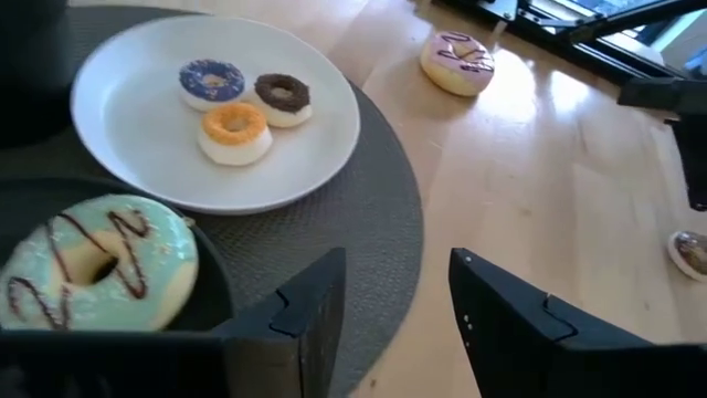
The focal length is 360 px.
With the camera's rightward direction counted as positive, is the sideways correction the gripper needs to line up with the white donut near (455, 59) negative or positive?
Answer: positive
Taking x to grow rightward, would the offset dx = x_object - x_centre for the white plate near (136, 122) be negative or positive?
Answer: negative
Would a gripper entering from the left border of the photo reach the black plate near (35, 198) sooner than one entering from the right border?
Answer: yes
